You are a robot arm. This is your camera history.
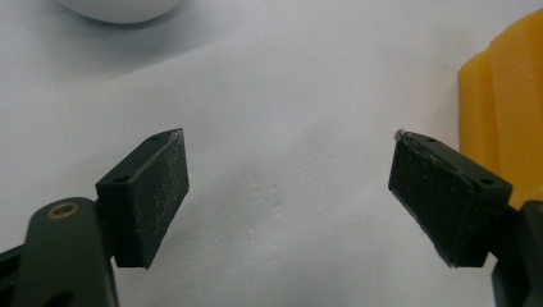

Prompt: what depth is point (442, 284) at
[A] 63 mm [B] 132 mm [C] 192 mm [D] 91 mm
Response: [B]

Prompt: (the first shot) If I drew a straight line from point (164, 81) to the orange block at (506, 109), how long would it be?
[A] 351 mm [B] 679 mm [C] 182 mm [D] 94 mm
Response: [C]

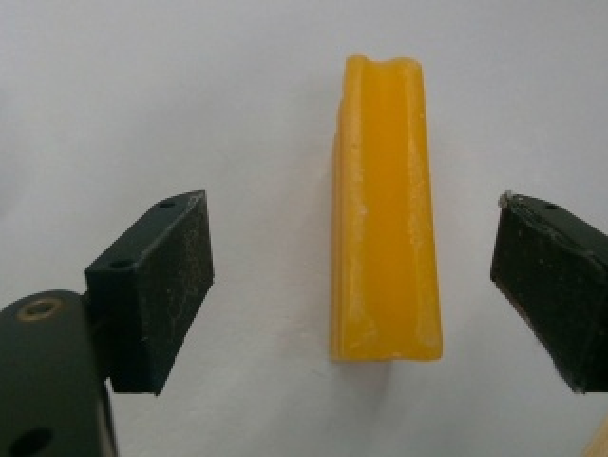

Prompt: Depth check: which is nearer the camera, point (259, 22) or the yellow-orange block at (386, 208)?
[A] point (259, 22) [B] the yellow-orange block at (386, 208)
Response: [B]

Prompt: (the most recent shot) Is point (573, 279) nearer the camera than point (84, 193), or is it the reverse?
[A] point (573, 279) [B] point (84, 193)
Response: [A]

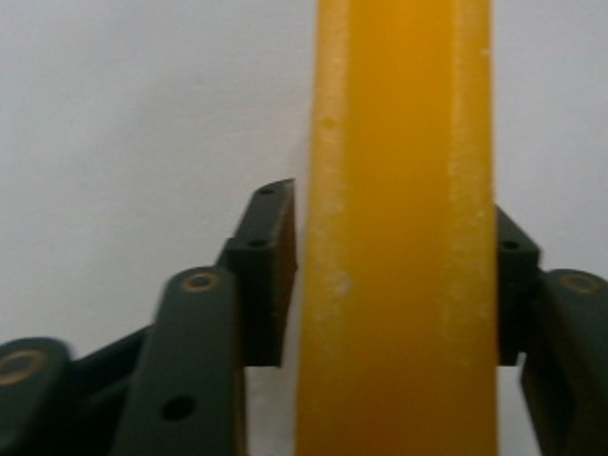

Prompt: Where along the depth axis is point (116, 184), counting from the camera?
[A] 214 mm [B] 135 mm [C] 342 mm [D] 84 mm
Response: [B]

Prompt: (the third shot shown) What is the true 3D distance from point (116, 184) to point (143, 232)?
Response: 18 mm.

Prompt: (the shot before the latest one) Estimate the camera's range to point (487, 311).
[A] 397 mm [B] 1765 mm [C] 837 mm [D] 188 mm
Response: [D]

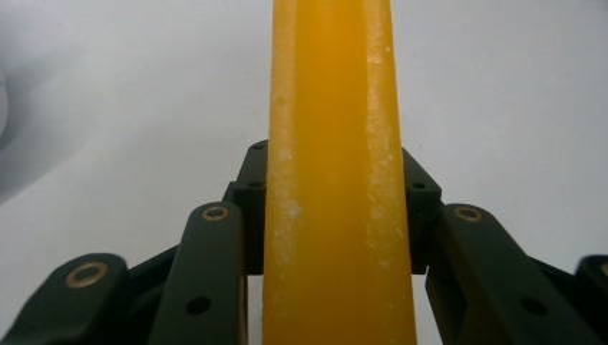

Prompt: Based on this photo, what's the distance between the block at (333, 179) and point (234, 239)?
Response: 26 mm.

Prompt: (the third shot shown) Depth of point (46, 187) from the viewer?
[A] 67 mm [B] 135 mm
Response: [B]

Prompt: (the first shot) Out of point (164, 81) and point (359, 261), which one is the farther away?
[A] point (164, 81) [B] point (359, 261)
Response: [A]

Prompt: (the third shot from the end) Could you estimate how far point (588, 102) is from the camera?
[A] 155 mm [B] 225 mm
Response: [B]

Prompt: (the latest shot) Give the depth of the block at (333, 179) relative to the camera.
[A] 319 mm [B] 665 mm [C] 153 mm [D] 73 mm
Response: [D]

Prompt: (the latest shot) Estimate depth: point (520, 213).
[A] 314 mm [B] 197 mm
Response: [B]

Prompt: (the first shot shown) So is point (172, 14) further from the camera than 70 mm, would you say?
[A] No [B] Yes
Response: [B]

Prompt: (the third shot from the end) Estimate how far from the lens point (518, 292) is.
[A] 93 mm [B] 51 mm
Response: [A]

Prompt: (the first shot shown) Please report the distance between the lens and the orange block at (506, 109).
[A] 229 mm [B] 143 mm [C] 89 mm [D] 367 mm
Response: [B]

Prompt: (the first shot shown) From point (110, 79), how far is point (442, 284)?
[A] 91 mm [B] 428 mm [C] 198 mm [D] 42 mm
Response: [C]

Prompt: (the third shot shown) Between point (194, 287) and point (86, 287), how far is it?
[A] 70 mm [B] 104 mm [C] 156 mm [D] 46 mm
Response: [A]

